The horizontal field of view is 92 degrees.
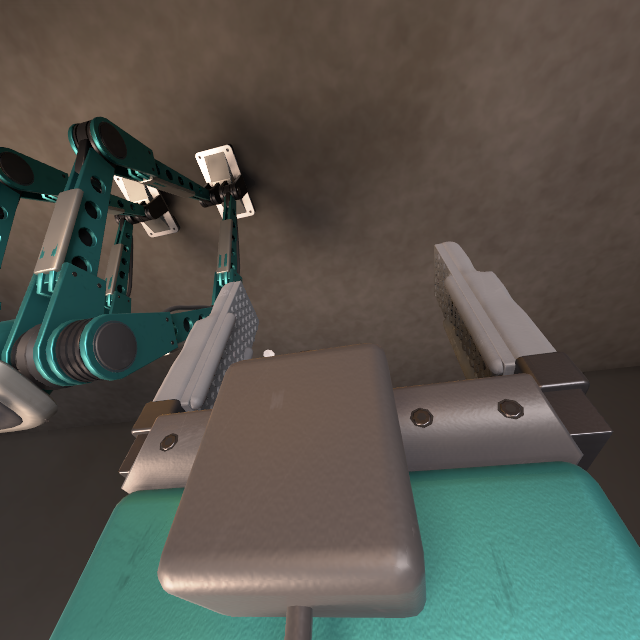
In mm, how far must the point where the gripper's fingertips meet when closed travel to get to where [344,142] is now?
873

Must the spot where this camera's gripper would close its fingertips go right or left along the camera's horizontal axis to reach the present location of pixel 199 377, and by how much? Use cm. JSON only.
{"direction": "left", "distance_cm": 5.2}

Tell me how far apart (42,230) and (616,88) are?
178.9 cm

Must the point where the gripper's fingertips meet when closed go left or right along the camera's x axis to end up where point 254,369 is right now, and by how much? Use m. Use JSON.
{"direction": "left", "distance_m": 0.021}

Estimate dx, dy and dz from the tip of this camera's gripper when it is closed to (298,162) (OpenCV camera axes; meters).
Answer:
(-0.074, -0.455, 0.756)

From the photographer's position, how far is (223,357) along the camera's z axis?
0.12 metres

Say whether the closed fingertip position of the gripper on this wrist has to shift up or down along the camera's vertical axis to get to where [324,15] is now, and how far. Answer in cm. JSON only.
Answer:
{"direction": "up", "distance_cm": 69.4}

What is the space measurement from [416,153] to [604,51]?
46.2 cm

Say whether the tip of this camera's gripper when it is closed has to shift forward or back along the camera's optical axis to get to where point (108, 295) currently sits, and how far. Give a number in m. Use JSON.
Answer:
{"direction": "forward", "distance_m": 0.657}

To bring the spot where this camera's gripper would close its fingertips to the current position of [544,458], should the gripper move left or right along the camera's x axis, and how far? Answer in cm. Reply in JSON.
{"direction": "right", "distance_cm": 3.1}

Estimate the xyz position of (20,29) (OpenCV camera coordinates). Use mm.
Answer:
(-733, -711, 746)

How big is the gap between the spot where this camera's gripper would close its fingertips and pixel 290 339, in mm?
1234

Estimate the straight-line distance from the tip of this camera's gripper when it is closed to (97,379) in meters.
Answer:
0.37

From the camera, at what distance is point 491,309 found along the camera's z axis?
0.10 m

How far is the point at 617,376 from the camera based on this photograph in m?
1.39

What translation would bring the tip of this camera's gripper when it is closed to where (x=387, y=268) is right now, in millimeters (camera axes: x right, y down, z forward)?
(241, -174, 974)

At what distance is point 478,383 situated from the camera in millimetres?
69

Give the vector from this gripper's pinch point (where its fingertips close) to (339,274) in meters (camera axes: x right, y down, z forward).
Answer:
(0.065, -0.155, 0.997)

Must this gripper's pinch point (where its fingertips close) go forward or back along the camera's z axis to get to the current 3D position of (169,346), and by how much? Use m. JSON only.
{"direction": "forward", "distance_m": 0.327}

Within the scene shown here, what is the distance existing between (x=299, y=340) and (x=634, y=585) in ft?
4.42
